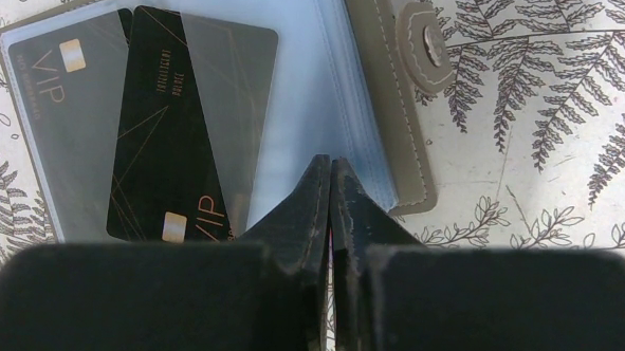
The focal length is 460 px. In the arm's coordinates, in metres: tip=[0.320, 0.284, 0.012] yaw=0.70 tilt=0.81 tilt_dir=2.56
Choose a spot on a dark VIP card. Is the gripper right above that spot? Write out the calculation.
Dark VIP card: pixel (166, 202)
Where the gripper would land: (339, 162)
Gap right in the picture ≈ -0.059 m
Gap up in the picture ≈ -0.014 m
Picture right, in the arm's axes = (cos(yaw), sin(yaw)) = (cos(0.70), sin(0.70)) = (0.765, 0.644)
Picture up, in the arm's axes = (-sin(yaw), cos(yaw)) = (-0.644, 0.765)
Move = gap right × picture right + gap up × picture up = -0.059 × (0.765, 0.644) + (-0.014) × (-0.644, 0.765) = (-0.036, -0.049) m
Target = tip + move = (0.320, 0.284) + (-0.036, -0.049) = (0.284, 0.235) m
Length of the move = √((-0.036)² + (-0.049)²) = 0.061 m
Lined up (within 0.02 m)? 0.061 ≥ 0.02, so no
